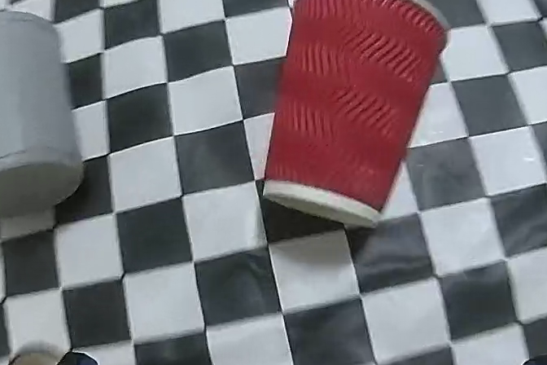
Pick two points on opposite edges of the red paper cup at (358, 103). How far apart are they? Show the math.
Physical span: about 7.1 cm
Endpoints: (281, 75), (414, 123)
Span in the image = sqrt((414 - 281)^2 + (123 - 75)^2) = 141 px
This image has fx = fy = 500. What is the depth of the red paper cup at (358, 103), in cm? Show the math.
Depth = focal length * physical span / span in the image = 500 * 7.1 / 141 = 25.2 cm
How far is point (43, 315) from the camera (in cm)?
27.6
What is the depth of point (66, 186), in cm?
27.1
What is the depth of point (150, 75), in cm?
31.1
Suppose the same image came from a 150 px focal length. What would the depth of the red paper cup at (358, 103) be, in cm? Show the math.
Depth = focal length * physical span / span in the image = 150 * 7.1 / 141 = 7.6 cm
